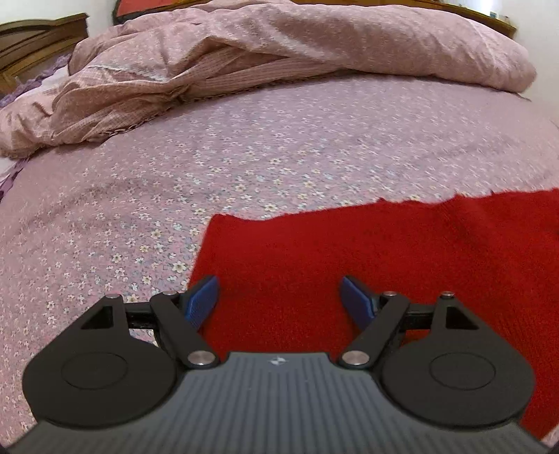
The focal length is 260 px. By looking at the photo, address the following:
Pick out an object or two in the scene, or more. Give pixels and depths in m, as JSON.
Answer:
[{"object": "red knit garment", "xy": [349, 264], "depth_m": 0.168}, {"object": "rumpled pink duvet", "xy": [279, 45], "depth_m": 0.394}, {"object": "floral bedsheet", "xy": [209, 157], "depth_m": 0.311}]

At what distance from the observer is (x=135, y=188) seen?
0.921ft

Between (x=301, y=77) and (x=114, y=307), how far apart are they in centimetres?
50.4

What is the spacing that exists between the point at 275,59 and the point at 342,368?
49.1 centimetres

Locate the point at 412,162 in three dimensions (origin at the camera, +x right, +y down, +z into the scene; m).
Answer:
(0.156, -0.066, 0.274)

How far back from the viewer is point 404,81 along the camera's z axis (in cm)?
45.3

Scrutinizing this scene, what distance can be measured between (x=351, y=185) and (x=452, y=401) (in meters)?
0.232

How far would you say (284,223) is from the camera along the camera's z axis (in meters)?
0.205

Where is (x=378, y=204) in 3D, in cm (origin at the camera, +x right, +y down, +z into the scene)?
(8.5, -1.3, 21.4)

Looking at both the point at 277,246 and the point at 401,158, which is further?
the point at 401,158

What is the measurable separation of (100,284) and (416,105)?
0.507m

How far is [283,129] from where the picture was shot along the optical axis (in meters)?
0.340

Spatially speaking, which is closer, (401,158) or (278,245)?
(278,245)

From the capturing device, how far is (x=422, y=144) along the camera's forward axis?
0.981 feet

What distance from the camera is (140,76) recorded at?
38.8 centimetres

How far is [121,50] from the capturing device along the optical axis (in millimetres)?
392

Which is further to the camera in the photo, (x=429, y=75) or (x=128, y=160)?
(x=429, y=75)

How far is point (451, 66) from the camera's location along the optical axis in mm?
436
